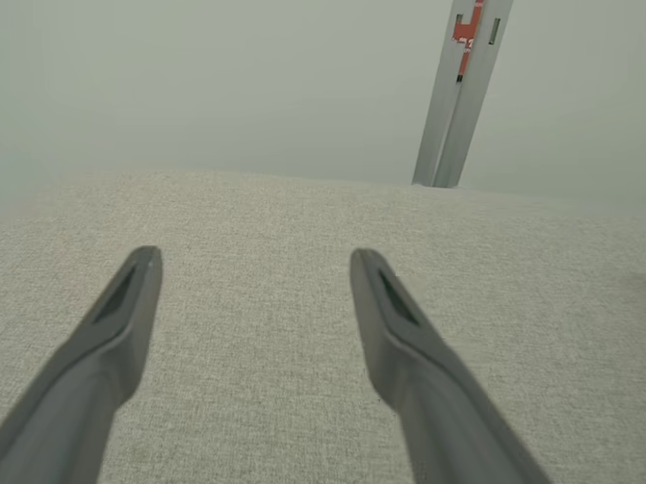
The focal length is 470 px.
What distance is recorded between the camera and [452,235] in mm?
398

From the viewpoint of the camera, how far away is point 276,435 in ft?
0.73

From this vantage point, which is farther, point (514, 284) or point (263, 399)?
point (514, 284)

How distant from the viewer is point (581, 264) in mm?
380

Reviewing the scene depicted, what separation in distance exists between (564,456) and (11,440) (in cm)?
24.7

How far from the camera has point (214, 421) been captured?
0.22 m

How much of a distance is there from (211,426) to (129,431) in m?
0.04

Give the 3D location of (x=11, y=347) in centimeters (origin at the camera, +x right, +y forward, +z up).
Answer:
(-17.9, 24.4, -6.2)

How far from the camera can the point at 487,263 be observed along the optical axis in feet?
1.20

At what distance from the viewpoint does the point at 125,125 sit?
732 millimetres

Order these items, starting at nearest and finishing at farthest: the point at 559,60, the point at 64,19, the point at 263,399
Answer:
the point at 263,399, the point at 64,19, the point at 559,60

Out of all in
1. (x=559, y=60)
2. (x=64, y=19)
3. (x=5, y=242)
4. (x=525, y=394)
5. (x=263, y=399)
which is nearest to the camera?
(x=263, y=399)

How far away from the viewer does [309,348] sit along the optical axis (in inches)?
10.57

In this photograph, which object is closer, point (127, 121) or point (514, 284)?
point (514, 284)

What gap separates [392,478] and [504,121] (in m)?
0.67

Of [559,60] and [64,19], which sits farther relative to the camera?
[559,60]

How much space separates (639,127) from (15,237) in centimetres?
86.0

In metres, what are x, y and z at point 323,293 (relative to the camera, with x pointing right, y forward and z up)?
(0.000, 0.309, -0.033)

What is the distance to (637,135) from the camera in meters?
0.79

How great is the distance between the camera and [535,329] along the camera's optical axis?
0.31 m

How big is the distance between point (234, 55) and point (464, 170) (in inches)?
16.20

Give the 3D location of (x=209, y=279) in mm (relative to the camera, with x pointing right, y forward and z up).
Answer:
(-76, 309, -25)

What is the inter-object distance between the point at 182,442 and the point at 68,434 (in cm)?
16.7
